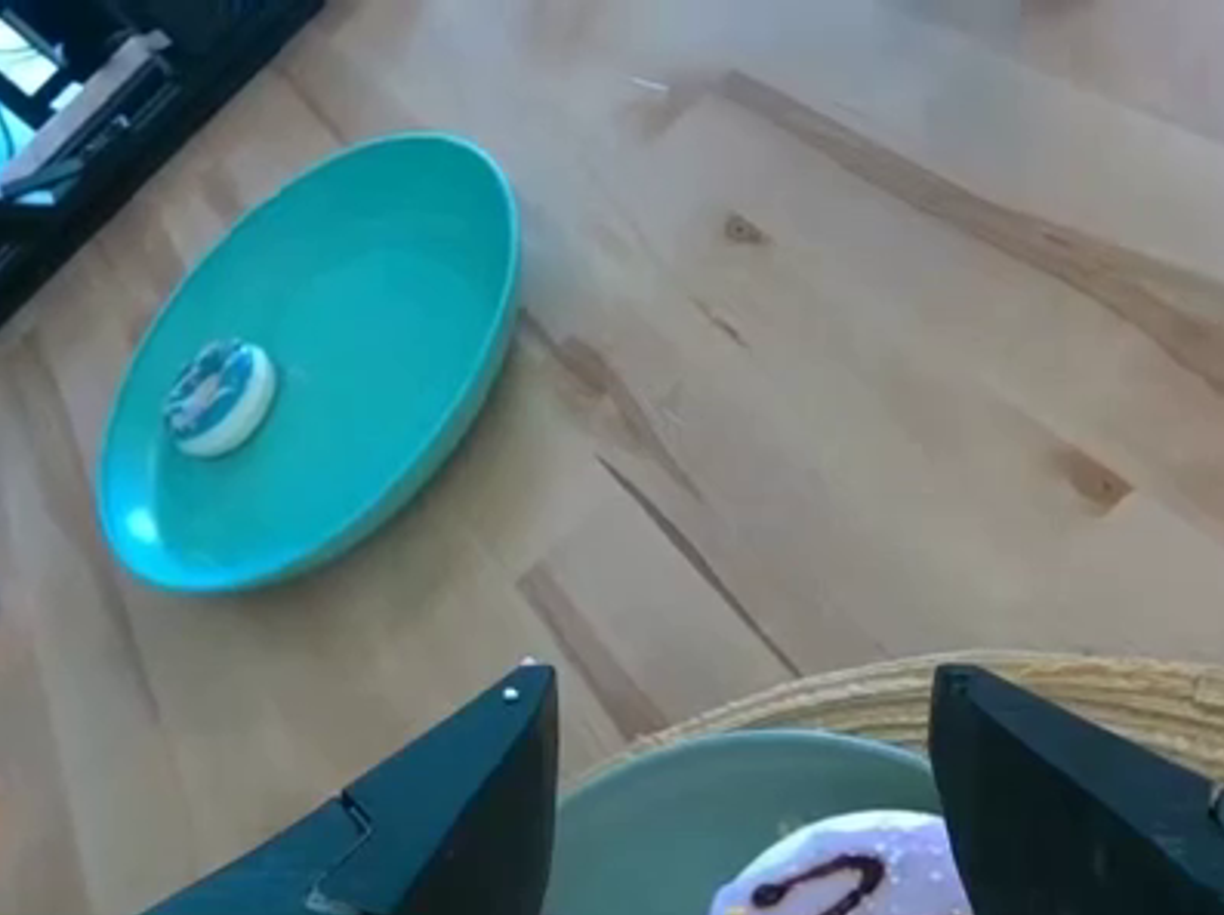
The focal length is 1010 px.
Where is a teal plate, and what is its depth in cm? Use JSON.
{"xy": [356, 278], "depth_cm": 40.7}
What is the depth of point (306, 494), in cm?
36.0
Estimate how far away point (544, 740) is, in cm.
9.4
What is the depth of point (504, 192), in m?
0.35
